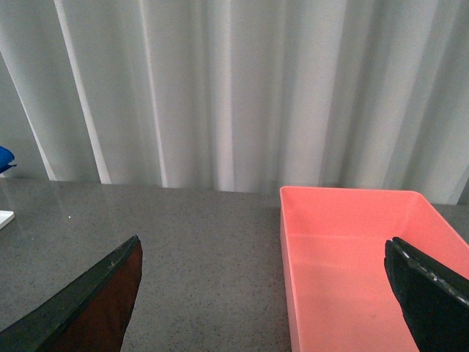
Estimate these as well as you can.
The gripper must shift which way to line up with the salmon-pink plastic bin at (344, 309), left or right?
The salmon-pink plastic bin at (344, 309) is positioned to the gripper's right.
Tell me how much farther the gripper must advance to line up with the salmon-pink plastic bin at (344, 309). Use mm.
Along where the gripper points, the separation between its tips and the salmon-pink plastic bin at (344, 309) is 187 mm.
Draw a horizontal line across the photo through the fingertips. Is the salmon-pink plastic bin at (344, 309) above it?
No.
